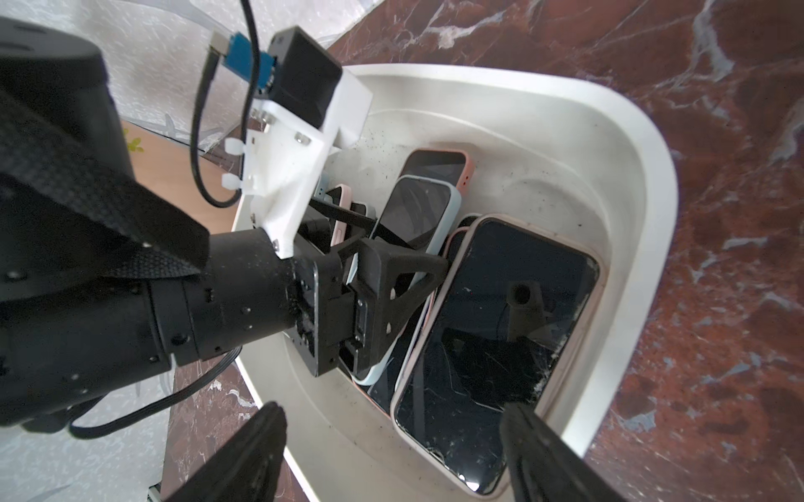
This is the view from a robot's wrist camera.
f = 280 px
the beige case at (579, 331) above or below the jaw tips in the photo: above
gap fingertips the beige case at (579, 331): 12.1 centimetres
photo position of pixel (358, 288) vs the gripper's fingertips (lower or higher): higher
